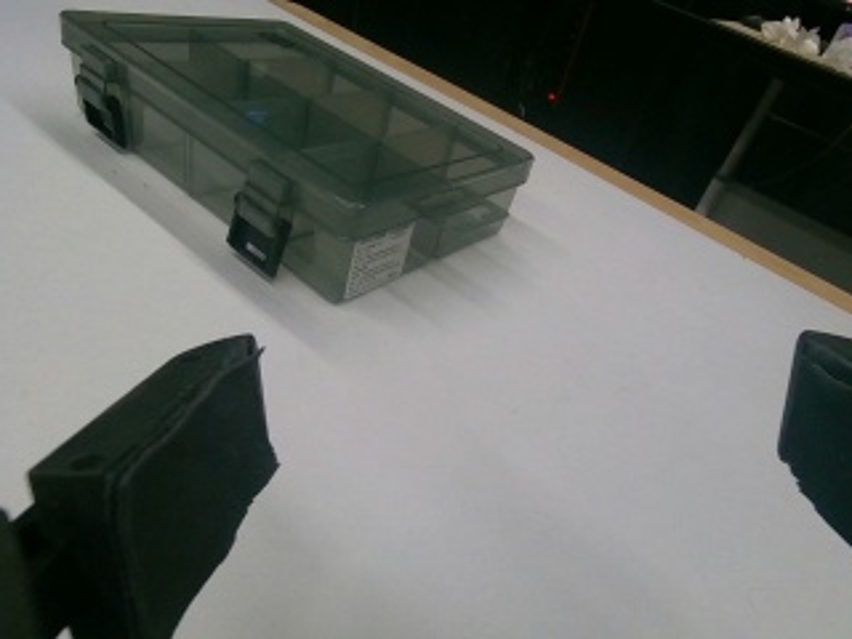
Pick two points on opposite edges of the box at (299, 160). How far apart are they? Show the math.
True size ≈ 21.3 cm
Endpoints: (61, 33), (460, 247)
Size in the image = √((460 - 61)² + (247 - 33)²) = 453 px
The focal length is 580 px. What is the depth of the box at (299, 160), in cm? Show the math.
Distance from the camera = focal length · true size / size in the image = 580 · 21.3 / 453 = 27.3 cm
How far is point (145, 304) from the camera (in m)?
0.20
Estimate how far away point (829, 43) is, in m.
1.12
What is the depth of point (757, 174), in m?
1.57
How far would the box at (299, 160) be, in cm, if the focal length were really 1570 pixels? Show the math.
Distance from the camera = focal length · true size / size in the image = 1570 · 21.3 / 453 = 73.8 cm
